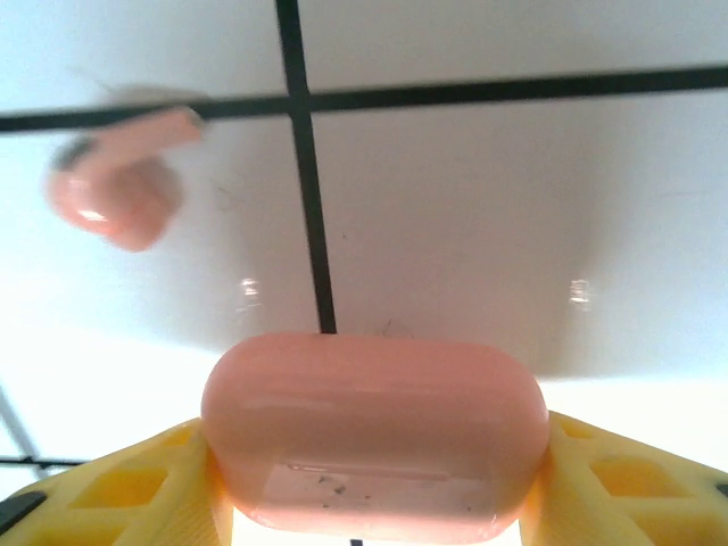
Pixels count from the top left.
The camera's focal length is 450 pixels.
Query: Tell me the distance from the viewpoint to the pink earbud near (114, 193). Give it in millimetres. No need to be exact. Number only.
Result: 83
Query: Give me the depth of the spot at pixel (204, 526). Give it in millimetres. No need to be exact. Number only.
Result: 65
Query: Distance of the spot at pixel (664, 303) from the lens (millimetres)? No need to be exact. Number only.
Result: 91
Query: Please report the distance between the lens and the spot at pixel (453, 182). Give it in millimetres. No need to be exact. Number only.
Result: 85
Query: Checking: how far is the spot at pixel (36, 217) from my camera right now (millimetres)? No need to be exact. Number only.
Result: 99
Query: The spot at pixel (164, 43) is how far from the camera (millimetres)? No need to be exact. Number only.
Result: 79
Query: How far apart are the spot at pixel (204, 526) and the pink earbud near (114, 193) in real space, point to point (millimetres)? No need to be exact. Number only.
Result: 60
